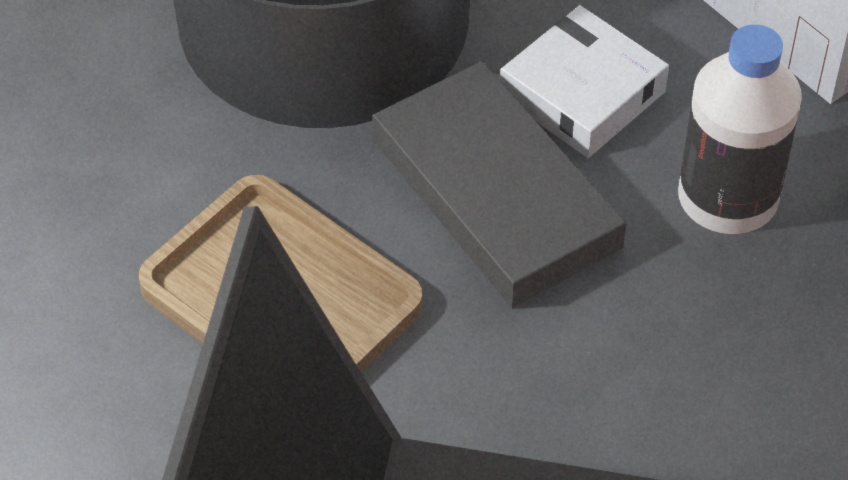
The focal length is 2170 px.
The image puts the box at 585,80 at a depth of 1.38 m.
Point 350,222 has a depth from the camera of 1.34 m.
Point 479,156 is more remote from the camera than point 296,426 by 0.23 m.
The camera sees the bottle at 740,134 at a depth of 1.26 m.
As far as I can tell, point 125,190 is 1.36 m from the camera.
